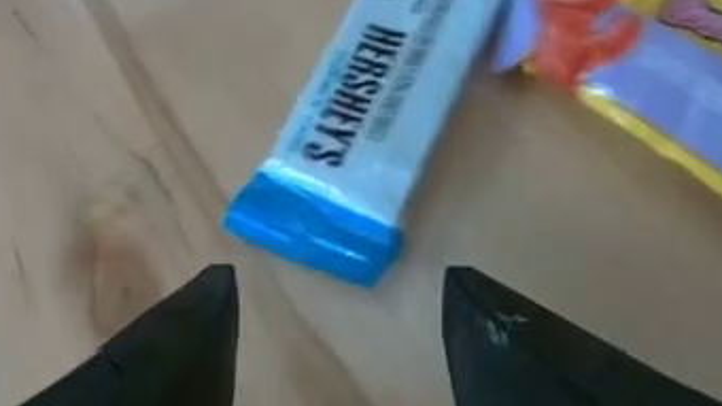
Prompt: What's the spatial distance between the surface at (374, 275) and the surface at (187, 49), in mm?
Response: 74 millimeters

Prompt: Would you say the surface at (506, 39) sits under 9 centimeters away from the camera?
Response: no

